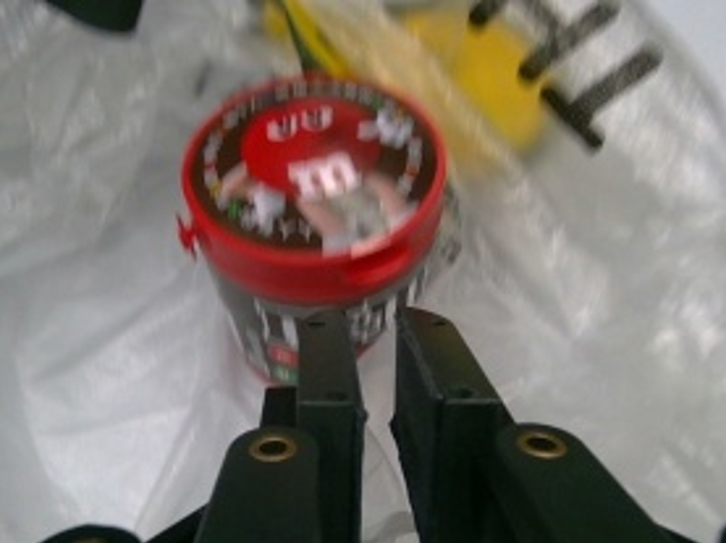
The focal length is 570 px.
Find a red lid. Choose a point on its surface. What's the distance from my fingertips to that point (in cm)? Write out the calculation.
Where the fingertips would meet: at (369, 347), depth ~ 11.2 cm
Red lid: at (315, 158), depth ~ 13.3 cm
Ahead = object depth - fingertip depth = 13.3 - 11.2 = 2.1 cm
Right of the fingertips ~ -1.1 cm
Down from the fingertips ~ -4.3 cm
Straight-line distance = sqrt(ahead**2 + right**2 + down**2) = sqrt(2.1**2 + (-1.1)**2 + (-4.3)**2) = 4.9 cm
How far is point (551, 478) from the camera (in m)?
0.062
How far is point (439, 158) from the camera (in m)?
0.134
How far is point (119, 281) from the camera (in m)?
0.206
